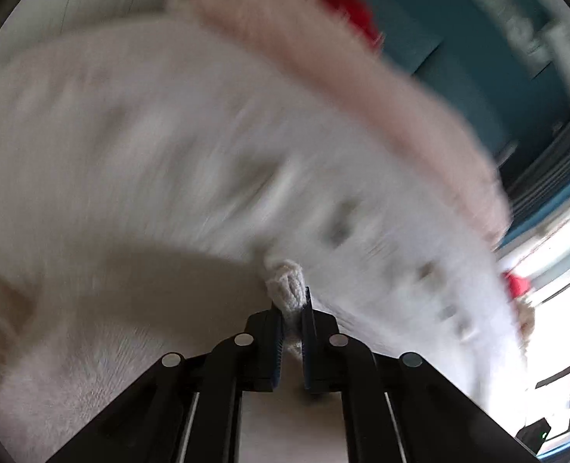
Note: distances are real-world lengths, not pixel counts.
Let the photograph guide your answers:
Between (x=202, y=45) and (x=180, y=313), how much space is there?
442 mm

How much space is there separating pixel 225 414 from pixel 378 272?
233 millimetres

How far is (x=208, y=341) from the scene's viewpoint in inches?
4.87

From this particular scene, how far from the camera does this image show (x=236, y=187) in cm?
19.7

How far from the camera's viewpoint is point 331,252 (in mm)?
220

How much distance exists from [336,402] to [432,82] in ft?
5.357

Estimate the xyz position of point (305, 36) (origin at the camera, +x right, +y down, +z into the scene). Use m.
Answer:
(0.047, -0.466, 0.425)

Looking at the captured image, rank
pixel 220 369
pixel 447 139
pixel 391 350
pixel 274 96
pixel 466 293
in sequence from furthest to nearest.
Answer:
pixel 447 139, pixel 466 293, pixel 274 96, pixel 391 350, pixel 220 369

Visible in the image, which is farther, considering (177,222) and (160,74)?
(160,74)

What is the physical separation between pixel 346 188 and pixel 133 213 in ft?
0.809

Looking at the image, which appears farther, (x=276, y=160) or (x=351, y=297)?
(x=276, y=160)

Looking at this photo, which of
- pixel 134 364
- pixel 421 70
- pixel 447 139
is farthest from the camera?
pixel 421 70

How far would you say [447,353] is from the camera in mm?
249

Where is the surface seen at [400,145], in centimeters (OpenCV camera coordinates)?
(32.7, -24.6, 58.9)

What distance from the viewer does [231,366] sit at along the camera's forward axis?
6.3 cm

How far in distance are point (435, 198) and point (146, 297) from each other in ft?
2.286

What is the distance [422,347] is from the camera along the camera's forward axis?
225mm

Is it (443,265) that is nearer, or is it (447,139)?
(443,265)

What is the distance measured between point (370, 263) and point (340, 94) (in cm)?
45.4

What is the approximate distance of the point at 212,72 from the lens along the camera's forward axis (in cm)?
27.7

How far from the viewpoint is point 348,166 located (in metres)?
0.336

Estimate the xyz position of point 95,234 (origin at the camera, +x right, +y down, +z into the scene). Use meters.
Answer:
(-0.117, 0.002, 0.112)

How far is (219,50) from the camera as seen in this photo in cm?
33.8
